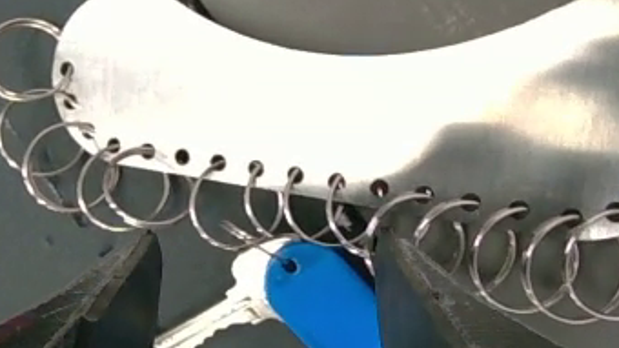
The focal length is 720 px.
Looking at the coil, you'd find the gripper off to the left in this shot.
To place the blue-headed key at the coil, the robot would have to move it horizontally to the right in the image.
